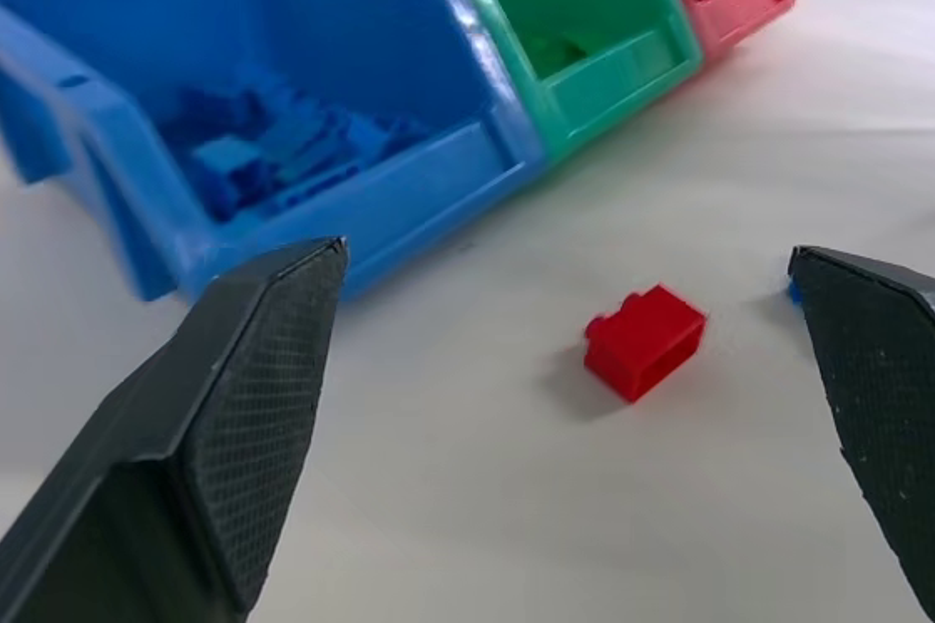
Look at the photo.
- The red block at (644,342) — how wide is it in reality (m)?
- 0.024 metres
